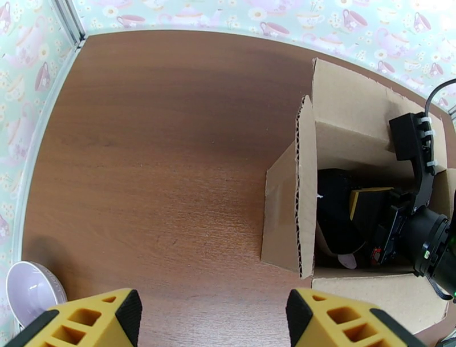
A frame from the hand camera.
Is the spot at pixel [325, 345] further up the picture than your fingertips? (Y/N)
N.
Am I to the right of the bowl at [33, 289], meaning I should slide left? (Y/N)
Y.
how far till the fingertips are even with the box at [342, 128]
Roughly 14 centimeters.
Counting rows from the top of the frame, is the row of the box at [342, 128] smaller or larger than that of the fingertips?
Smaller.
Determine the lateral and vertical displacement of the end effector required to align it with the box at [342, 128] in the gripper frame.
12 centimeters to the right and 4 centimeters up.
